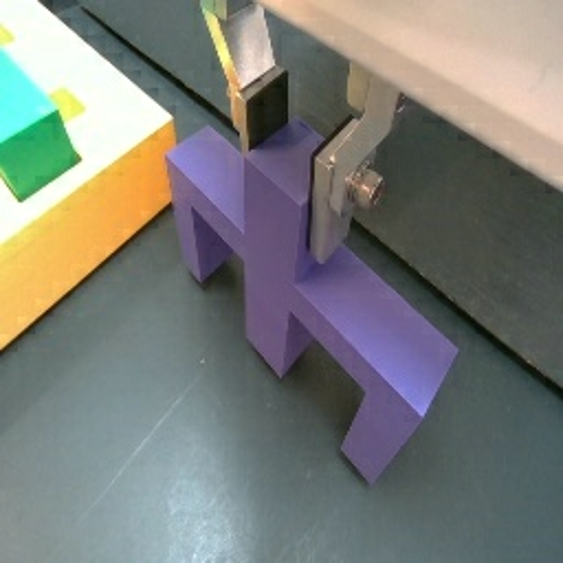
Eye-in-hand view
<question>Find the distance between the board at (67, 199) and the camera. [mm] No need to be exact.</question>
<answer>197</answer>
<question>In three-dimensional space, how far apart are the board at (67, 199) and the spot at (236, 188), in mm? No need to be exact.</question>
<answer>102</answer>
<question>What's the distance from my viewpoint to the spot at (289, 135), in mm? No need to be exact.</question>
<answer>144</answer>
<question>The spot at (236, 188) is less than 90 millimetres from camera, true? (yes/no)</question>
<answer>No</answer>
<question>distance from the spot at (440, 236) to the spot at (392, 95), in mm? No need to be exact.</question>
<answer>160</answer>
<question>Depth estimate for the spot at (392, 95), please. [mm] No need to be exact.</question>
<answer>96</answer>
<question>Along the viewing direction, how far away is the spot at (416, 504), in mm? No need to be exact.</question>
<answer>181</answer>
